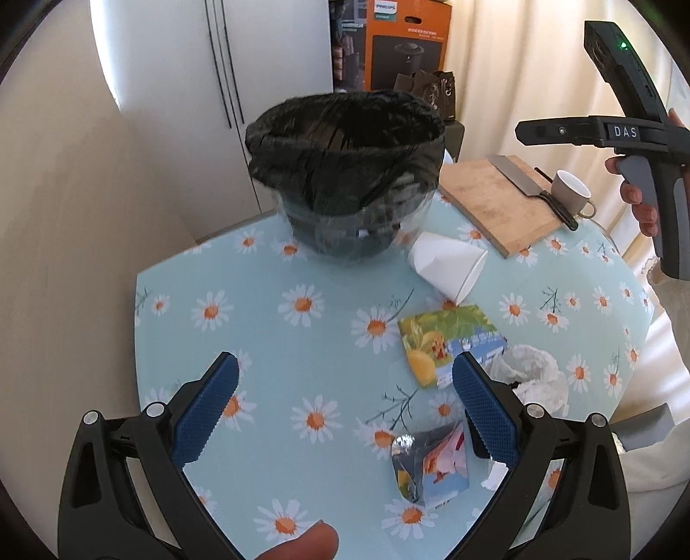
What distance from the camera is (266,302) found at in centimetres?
34.2

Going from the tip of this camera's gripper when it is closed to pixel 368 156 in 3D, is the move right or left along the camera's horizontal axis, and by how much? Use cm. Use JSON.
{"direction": "right", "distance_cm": 2.2}

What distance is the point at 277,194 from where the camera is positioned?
28.7 cm

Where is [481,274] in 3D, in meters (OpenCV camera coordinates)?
(0.205, -0.009, 0.361)

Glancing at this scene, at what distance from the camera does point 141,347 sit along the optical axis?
0.977ft

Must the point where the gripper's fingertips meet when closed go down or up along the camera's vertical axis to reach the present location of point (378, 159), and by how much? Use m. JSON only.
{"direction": "up", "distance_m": 0.142}

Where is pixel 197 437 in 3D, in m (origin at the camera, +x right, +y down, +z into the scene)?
(-0.050, 0.053, 0.068)

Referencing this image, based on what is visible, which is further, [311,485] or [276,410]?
[276,410]

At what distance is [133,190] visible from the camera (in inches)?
19.20

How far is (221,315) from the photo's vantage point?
1.084 ft

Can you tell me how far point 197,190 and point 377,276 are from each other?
1.213 meters

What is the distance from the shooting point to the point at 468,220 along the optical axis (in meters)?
0.428

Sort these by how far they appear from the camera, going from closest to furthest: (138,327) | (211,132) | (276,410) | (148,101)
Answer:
(276,410)
(138,327)
(148,101)
(211,132)

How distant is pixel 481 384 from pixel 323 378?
225 millimetres

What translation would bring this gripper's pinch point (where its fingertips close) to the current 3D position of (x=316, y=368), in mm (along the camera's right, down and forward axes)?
(-32, 66, 160)

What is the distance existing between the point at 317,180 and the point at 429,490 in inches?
12.61

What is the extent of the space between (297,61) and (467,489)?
143.8 cm

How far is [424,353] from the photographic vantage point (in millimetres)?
269

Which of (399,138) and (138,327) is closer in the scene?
(138,327)

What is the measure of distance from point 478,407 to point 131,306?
518 mm

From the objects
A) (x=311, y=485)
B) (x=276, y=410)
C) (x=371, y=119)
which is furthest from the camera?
(x=371, y=119)

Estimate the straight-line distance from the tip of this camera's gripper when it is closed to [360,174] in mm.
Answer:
165

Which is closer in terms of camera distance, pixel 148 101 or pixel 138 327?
pixel 138 327

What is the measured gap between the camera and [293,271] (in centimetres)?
37.2

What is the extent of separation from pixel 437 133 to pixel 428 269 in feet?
0.584

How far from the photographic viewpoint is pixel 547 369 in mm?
203

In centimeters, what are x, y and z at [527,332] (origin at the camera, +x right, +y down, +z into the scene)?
(25.6, 7.3, 30.2)
